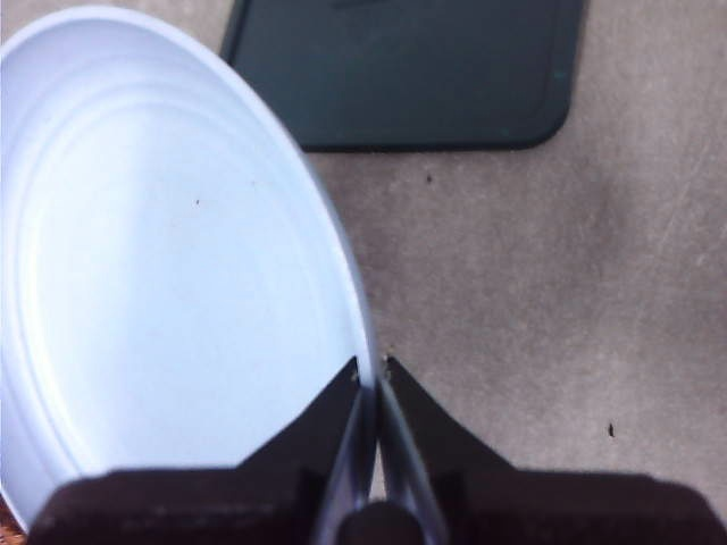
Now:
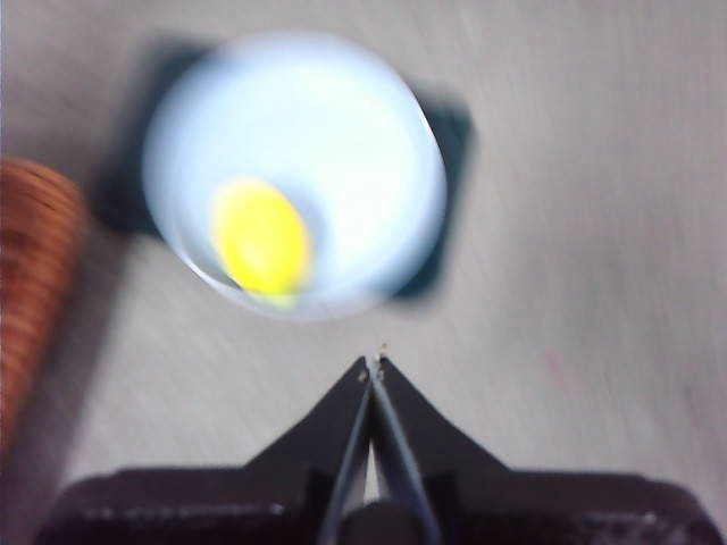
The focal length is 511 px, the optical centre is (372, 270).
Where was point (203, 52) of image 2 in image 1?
out of view
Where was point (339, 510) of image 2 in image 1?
on the gripper
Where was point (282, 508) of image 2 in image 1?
on the gripper
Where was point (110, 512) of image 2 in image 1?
on the gripper
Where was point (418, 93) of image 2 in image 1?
out of view
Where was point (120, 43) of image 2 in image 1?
out of view
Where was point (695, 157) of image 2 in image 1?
out of view
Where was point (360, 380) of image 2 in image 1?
on the gripper
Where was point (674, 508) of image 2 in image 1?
on the gripper
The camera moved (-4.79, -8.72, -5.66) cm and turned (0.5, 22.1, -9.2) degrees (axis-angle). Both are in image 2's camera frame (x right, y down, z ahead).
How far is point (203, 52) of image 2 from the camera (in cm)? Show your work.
Same point in image 1: out of view, so can't triangulate
Estimated depth ≈ 42.8 cm
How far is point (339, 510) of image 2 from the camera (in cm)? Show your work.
Same point in image 1: it moves with the camera, so can't triangulate
Estimated depth ≈ 8.1 cm
